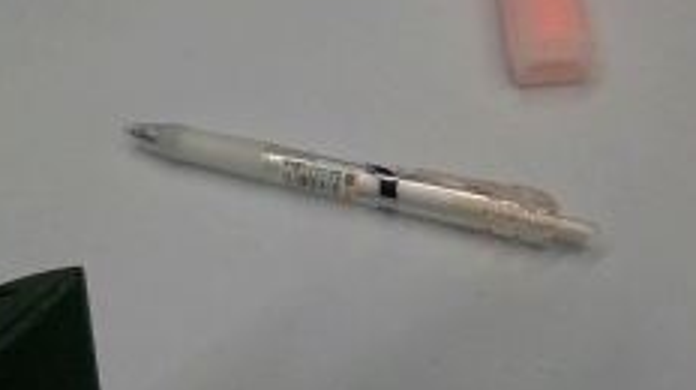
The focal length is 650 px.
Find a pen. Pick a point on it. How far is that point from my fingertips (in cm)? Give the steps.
Where the fingertips would meet: at (418, 325), depth ≈ 11.4 cm
Pen: at (358, 184), depth ≈ 18.9 cm
Ahead = object depth - fingertip depth = 18.9 - 11.4 = 7.5 cm
Right of the fingertips ≈ -1.1 cm
Down from the fingertips ≈ -3.6 cm
Straight-line distance = √(ahead² + right² + down²) = √(7.5² + (-1.1)² + (-3.6)²) = 8.4 cm
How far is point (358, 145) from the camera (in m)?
0.207
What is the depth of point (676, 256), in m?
0.173
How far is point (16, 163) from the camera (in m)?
0.222
